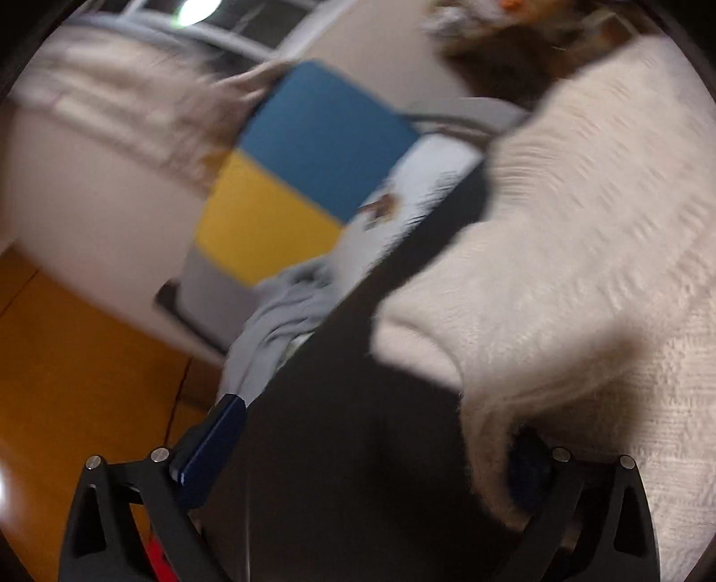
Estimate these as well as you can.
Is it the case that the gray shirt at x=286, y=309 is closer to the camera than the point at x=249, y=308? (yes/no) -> yes
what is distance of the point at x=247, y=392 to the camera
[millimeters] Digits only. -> 658
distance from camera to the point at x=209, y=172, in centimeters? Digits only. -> 73.1
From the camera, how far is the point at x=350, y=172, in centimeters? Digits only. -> 59.4
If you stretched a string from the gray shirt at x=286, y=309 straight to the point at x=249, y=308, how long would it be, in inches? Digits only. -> 7.8
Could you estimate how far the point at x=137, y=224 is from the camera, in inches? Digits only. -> 32.1
